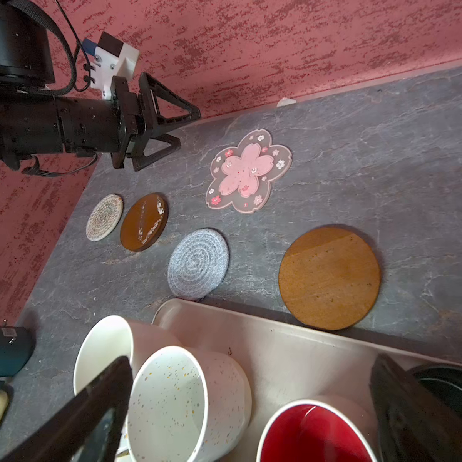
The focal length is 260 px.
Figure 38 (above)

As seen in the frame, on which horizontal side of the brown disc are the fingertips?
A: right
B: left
B
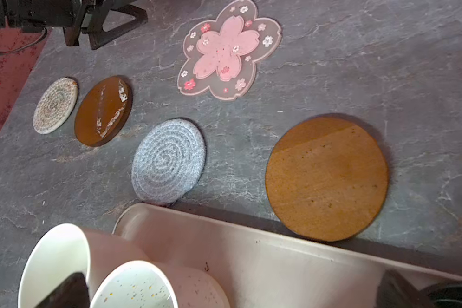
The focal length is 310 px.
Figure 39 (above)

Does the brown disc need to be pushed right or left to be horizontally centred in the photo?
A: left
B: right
A
